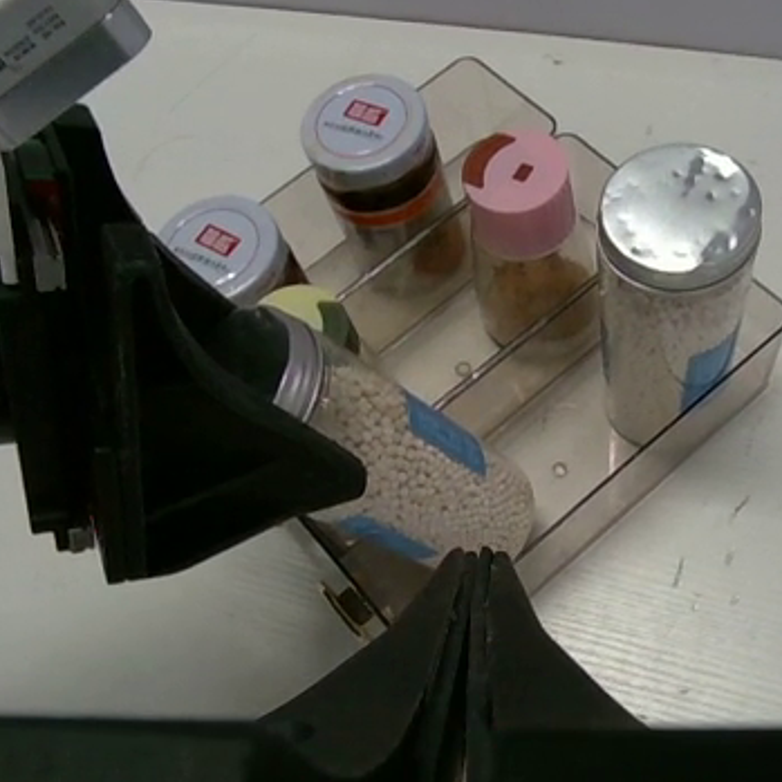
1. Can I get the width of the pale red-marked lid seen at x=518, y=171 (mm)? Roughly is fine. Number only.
43
